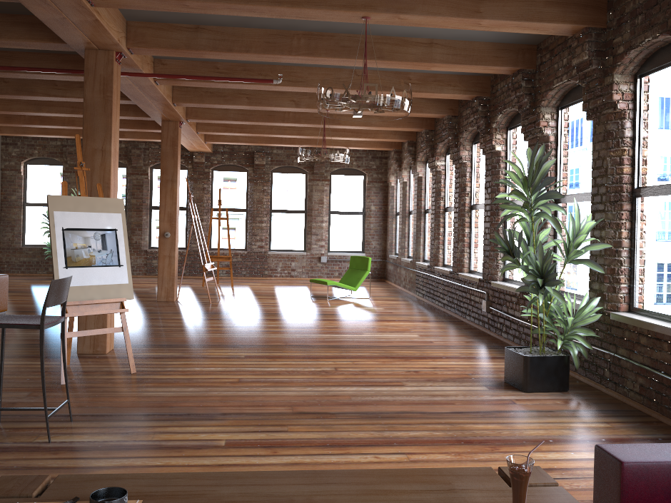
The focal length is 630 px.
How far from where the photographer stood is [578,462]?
3745 millimetres

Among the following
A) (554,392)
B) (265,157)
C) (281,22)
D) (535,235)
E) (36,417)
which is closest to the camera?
(36,417)

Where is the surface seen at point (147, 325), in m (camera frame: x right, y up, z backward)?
(-2.45, -0.96, -8.31)

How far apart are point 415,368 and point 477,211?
393 centimetres

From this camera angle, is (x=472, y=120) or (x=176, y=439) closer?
(x=176, y=439)

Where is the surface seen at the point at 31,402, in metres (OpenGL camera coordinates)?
(-2.24, -1.11, -4.73)

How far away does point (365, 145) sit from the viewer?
14.0 metres

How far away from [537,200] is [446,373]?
1846 mm

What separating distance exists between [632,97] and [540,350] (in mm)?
2291

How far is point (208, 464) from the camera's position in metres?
3.61

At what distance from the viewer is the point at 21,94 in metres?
9.08

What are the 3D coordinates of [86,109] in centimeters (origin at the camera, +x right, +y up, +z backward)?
(-251, 143, -636)

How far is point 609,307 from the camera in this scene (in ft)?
17.7

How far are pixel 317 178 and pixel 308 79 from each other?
25.6 feet

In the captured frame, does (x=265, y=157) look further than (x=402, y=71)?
Yes

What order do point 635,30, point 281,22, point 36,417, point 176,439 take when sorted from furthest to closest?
point 281,22, point 635,30, point 36,417, point 176,439

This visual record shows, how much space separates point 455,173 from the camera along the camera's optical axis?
10026mm

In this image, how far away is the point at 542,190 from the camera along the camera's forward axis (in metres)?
5.24

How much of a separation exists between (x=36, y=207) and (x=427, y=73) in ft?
36.6

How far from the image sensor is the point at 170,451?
12.5 ft

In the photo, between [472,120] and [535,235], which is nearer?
[535,235]

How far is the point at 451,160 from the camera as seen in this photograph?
10129 millimetres

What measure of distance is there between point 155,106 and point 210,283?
565 centimetres
